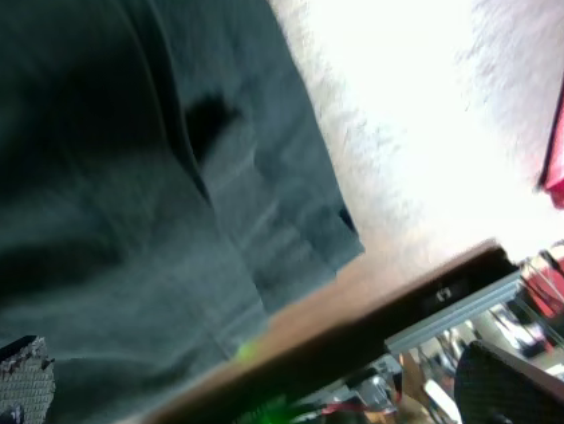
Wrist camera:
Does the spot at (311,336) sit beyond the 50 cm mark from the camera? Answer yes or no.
no
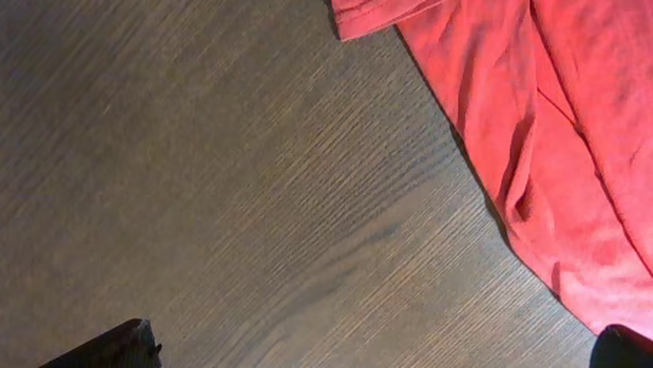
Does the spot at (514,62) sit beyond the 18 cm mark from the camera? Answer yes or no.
yes
